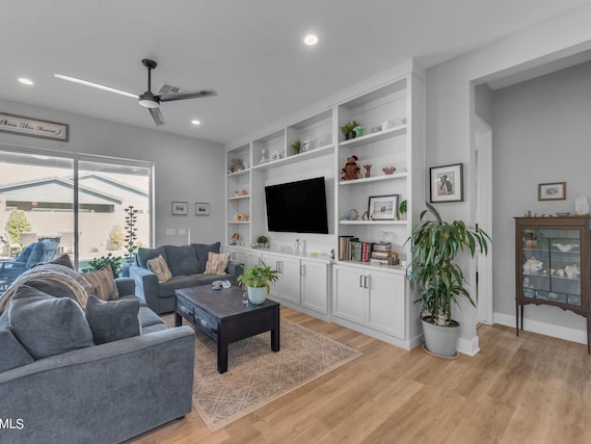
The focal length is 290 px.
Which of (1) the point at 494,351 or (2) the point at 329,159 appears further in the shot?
(2) the point at 329,159

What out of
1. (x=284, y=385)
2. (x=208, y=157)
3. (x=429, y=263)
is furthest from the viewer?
(x=208, y=157)

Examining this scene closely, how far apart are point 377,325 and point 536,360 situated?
1416 mm

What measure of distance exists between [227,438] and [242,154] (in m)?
5.19

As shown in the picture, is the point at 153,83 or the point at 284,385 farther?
the point at 153,83

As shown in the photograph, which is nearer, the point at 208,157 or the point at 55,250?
the point at 55,250

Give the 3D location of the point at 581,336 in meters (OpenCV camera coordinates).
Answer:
(2.96, 1.19, 3.14)

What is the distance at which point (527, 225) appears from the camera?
327 cm

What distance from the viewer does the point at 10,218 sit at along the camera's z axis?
12.8 feet

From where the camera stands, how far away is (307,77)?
3329 millimetres

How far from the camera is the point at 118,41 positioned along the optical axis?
254cm

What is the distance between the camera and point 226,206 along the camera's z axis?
6026 millimetres

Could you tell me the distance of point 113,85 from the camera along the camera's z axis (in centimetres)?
338

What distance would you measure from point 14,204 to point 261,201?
371 centimetres

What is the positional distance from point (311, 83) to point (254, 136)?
78.4 inches

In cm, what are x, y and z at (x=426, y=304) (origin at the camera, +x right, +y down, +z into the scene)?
(130, 82, 294)

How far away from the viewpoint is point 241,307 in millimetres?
2700

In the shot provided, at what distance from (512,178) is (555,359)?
6.48 feet

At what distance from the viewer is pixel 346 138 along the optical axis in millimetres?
3804

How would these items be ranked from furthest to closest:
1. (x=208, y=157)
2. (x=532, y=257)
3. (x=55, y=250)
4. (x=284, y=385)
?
(x=208, y=157)
(x=55, y=250)
(x=532, y=257)
(x=284, y=385)

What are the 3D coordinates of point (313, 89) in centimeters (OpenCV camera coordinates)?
(21, -168, 366)

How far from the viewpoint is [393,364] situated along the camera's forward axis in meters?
2.68

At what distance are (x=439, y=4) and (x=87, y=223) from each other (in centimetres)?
527
